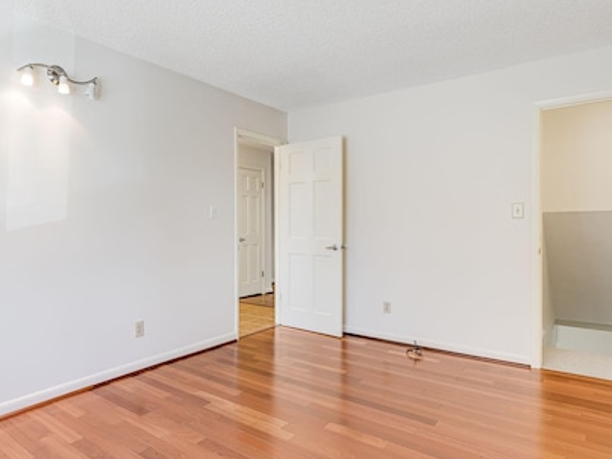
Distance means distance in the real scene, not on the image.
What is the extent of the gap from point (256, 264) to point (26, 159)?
4.41 m

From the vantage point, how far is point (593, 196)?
413 centimetres

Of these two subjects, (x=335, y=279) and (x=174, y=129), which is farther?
(x=335, y=279)

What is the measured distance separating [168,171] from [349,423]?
2221 millimetres

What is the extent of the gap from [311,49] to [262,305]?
3653mm

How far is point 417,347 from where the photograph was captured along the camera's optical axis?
3.78m

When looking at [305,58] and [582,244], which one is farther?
[582,244]

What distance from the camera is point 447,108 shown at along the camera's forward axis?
3723 millimetres

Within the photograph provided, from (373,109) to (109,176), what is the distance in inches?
99.6

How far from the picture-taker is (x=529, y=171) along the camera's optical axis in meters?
3.39

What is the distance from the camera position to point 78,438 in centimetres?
198

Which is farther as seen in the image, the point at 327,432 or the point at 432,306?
the point at 432,306

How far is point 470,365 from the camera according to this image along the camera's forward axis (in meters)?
3.40

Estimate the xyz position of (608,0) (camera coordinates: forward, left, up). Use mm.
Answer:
(2524, -1616, 1246)

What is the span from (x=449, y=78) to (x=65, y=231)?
3.24m

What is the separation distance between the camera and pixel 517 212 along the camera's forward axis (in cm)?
344

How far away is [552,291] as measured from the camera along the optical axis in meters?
5.12

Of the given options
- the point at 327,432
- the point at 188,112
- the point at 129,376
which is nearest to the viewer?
the point at 327,432

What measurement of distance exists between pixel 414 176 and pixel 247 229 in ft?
10.1

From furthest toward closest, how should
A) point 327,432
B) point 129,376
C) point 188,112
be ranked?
point 188,112
point 129,376
point 327,432

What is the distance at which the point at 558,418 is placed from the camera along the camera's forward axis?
2.53 m

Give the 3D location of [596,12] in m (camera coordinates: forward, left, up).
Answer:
(2.65, -1.64, 1.25)

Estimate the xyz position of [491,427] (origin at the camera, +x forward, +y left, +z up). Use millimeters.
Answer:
(2370, -982, -1079)
